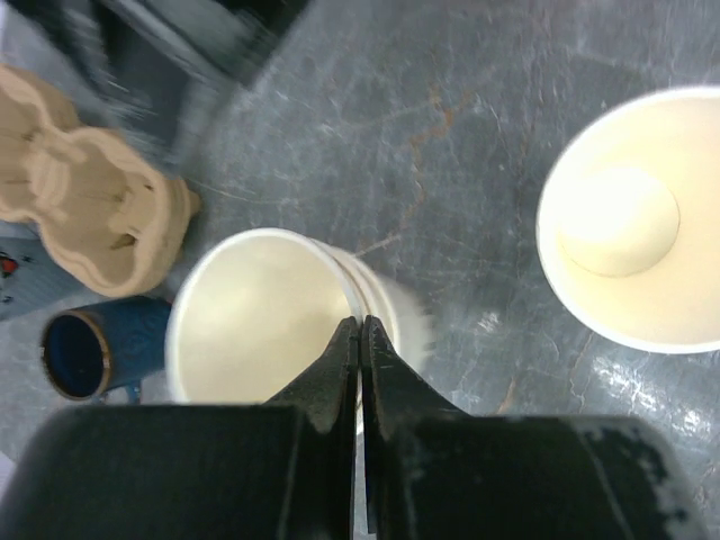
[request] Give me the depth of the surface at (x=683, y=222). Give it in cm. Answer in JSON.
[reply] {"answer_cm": 23.2}
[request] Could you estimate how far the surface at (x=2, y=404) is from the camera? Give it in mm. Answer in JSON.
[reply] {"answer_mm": 453}
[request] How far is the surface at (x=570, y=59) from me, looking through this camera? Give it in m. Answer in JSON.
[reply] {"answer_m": 0.247}
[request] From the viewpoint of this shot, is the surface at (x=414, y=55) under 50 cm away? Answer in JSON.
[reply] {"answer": true}
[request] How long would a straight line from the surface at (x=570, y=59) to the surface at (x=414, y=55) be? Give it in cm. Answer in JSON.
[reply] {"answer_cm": 9.2}
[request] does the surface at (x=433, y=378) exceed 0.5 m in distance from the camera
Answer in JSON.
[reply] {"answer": false}
